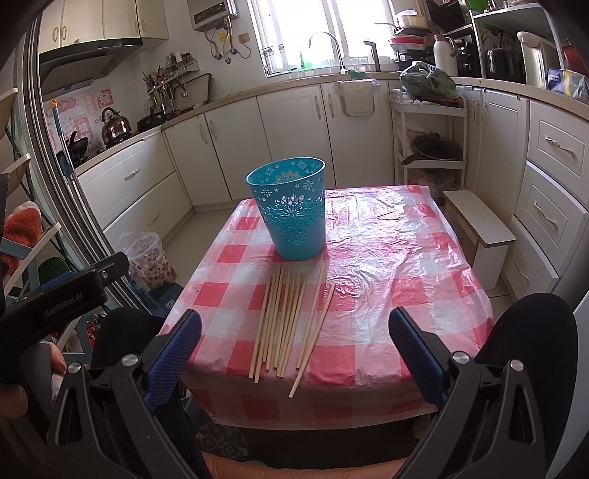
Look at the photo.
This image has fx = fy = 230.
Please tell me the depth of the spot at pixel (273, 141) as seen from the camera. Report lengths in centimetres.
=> Roughly 129.1 cm.
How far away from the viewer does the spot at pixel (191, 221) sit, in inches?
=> Approximately 64.8 in.
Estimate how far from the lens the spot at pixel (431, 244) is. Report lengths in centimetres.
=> 37.6 cm or so.
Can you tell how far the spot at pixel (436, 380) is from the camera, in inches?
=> Roughly 2.5 in.
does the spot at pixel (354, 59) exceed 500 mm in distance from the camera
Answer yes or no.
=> Yes.
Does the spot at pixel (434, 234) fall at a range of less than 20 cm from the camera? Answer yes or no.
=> No.
